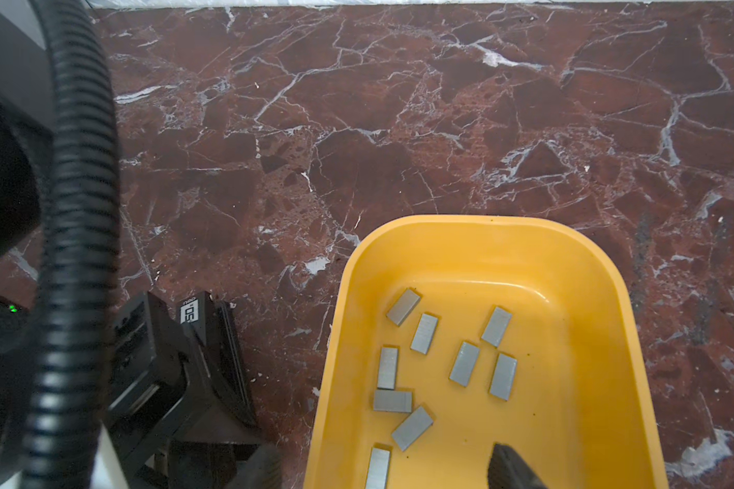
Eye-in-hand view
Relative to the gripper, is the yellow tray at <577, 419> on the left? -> No.
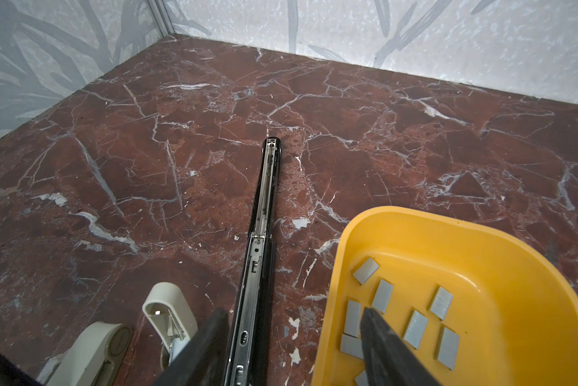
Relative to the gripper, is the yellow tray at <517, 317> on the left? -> No.
